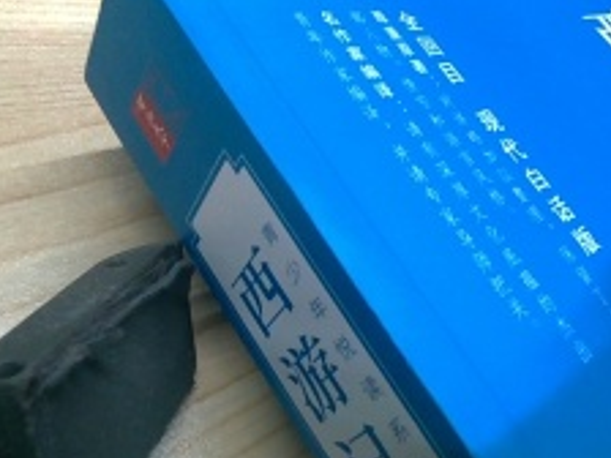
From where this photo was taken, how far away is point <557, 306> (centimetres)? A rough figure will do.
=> Close to 8 cm.
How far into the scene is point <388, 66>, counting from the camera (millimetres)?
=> It's 97 mm away.
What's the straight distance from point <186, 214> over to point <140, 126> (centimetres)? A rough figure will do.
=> roughly 2 cm
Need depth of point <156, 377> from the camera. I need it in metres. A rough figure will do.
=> Approximately 0.08 m.
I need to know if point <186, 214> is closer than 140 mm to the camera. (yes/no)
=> Yes.
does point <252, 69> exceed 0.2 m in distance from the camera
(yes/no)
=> No.
